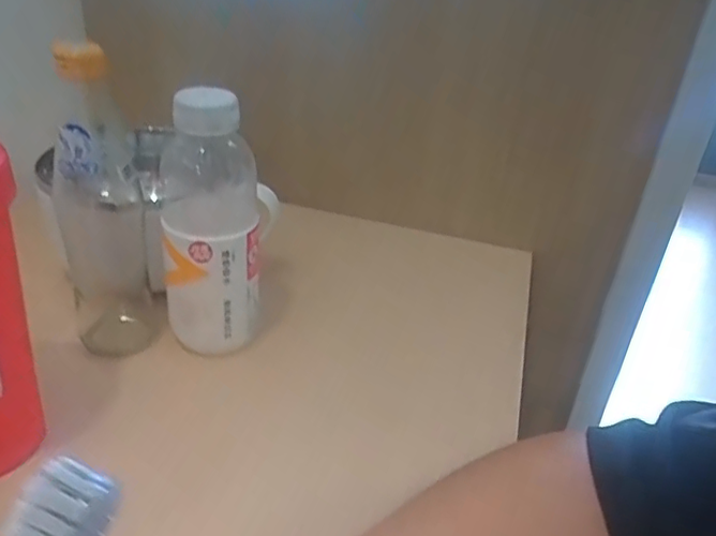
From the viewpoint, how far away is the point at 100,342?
18.33 inches

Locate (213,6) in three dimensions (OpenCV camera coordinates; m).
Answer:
(-0.142, -0.258, 0.621)

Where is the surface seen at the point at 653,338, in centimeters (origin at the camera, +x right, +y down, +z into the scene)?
(74.9, 17.8, 159.7)

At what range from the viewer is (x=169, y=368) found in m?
0.463

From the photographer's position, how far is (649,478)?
29.5 cm

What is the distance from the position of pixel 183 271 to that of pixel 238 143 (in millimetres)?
94

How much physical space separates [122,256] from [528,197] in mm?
370

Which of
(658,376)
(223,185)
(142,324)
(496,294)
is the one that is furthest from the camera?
(658,376)

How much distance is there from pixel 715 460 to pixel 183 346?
346 millimetres

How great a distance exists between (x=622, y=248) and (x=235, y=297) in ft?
1.137

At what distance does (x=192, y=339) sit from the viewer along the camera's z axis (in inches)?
17.98

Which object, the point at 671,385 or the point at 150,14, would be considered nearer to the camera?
the point at 150,14

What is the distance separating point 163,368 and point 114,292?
69 mm

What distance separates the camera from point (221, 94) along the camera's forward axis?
38.5cm

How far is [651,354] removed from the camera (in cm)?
162.7

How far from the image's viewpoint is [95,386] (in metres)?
0.433

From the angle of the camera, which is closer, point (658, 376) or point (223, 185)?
point (223, 185)

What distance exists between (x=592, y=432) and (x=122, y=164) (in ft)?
1.031

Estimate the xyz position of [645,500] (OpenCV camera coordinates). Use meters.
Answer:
(0.134, 0.108, 0.292)

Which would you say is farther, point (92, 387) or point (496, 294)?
point (496, 294)

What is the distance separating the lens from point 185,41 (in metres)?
0.644

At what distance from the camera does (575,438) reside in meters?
0.327

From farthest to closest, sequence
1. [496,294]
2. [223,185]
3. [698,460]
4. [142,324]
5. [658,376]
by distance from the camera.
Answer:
1. [658,376]
2. [496,294]
3. [142,324]
4. [223,185]
5. [698,460]
